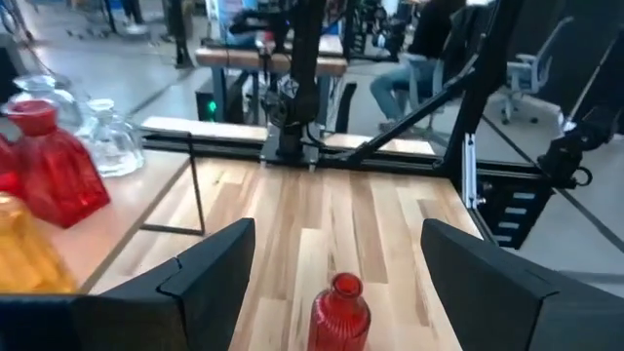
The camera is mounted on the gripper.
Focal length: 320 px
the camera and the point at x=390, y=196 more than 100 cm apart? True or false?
false

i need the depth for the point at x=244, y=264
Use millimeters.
94 mm

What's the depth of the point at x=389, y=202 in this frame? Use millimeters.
621 mm

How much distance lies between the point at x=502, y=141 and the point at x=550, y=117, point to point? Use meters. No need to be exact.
1.02 m

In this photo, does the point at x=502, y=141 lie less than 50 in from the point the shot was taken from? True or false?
false

